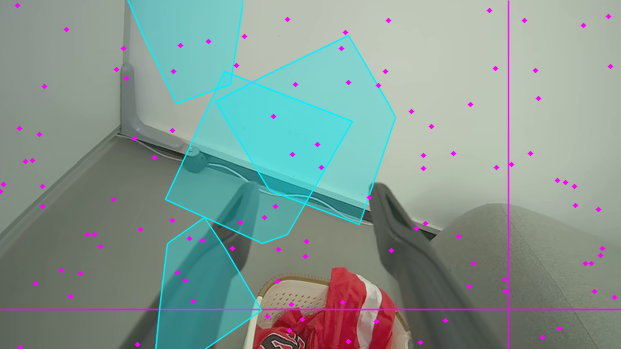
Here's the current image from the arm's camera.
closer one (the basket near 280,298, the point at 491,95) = basket near 280,298
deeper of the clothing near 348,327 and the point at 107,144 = point at 107,144
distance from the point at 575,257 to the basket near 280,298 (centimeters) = 54.2
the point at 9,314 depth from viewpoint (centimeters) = 35.3
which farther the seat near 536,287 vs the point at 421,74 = point at 421,74
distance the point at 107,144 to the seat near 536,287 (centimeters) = 92.0
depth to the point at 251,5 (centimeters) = 51.6
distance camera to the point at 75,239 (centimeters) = 46.5
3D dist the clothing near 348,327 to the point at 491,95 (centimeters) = 56.8
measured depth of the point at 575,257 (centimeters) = 49.7
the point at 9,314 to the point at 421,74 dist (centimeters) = 81.3
